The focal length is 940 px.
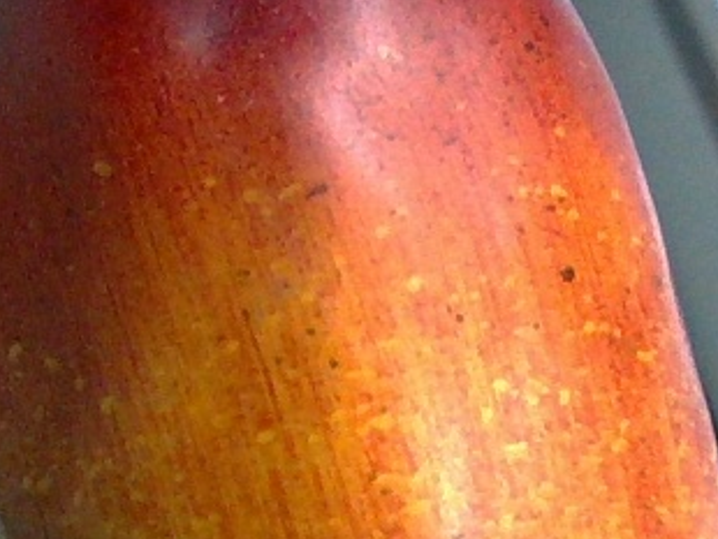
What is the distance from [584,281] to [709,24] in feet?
0.44

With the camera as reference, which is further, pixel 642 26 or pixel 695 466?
pixel 642 26

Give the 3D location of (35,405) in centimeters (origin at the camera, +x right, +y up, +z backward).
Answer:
(-2.3, -1.0, -6.4)

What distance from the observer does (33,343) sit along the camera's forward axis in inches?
2.52

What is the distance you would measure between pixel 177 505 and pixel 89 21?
34mm

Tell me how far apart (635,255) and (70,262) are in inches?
1.60

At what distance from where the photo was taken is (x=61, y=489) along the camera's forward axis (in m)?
0.06

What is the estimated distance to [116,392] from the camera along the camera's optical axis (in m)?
0.06

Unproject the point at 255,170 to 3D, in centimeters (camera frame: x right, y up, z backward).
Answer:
(-0.7, 0.6, -6.1)

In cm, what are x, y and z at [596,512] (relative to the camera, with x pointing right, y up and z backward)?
(1.5, -1.6, -6.2)

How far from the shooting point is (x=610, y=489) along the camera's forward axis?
63mm

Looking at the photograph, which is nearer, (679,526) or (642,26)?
(679,526)

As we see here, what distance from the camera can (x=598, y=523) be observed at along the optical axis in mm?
62

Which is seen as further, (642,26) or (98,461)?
(642,26)

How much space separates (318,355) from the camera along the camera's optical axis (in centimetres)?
5.9

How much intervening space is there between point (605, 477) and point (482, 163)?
0.074 ft

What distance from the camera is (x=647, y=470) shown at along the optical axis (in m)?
0.07

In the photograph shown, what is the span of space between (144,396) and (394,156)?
0.02 metres

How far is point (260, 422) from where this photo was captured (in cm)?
5.9

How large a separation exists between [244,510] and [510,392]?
0.02m

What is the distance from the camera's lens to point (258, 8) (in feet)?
0.21
